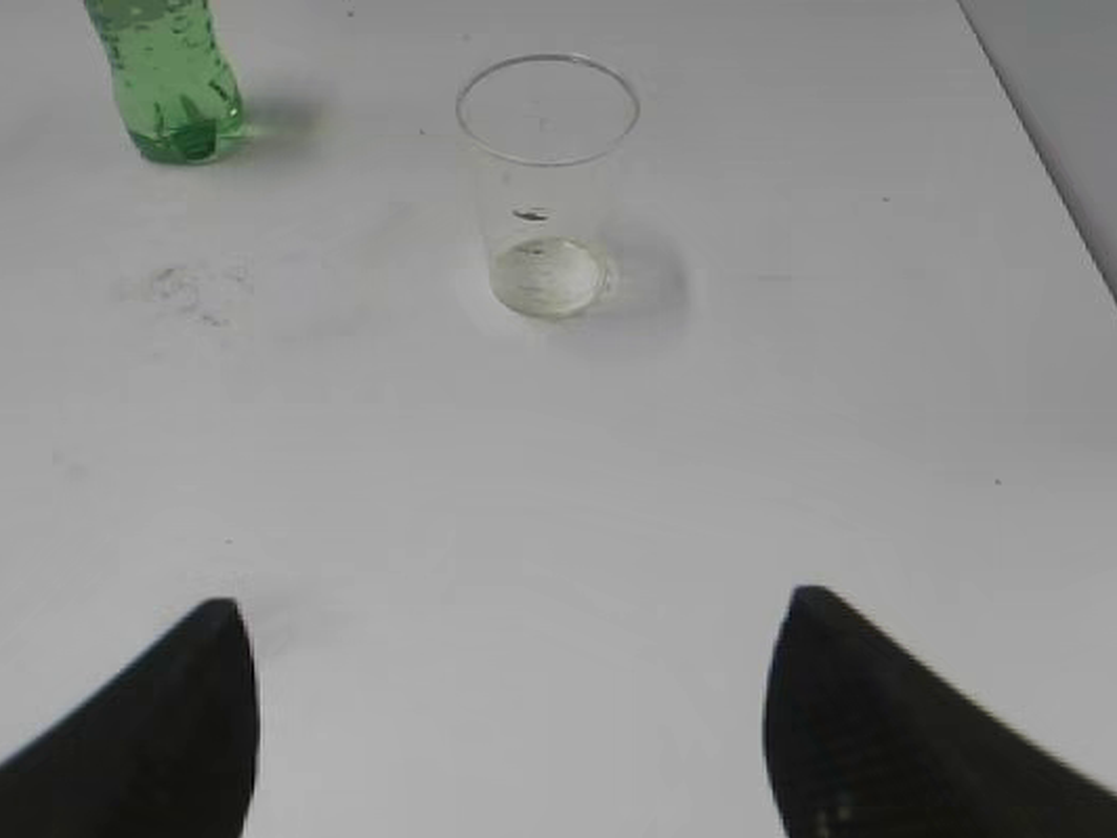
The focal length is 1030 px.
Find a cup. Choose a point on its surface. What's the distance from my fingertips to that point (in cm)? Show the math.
Where the fingertips would meet: pixel (517, 682), depth ≈ 12.1 cm
Cup: pixel (549, 219), depth ≈ 41.5 cm
Ahead = object depth − fingertip depth = 41.5 − 12.1 = 29.4 cm
Right of the fingertips ≈ 1.0 cm
Down from the fingertips ≈ -12.5 cm
Straight-line distance = √(ahead² + right² + down²) = √(29.4² + 1.0² + (-12.5)²) = 32.0 cm
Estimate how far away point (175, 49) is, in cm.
49.2
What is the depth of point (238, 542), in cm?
39.1
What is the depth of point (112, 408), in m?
0.432
